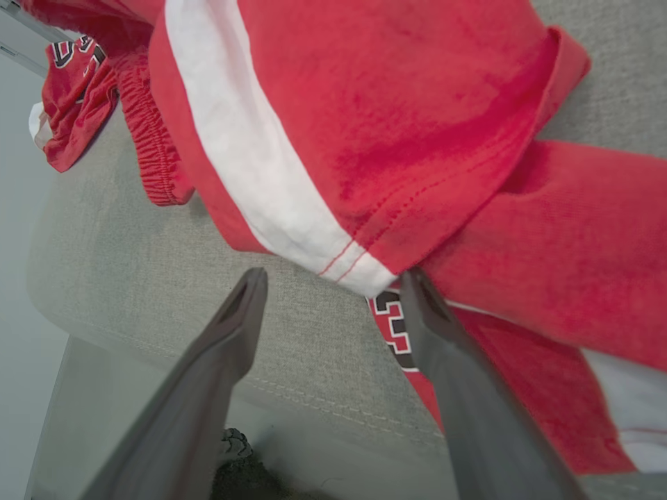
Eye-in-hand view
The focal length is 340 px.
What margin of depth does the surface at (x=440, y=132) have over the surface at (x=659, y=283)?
2.2 cm
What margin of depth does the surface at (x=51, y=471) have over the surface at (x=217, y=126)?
78.1 cm
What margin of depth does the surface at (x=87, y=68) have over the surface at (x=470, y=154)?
25.7 cm
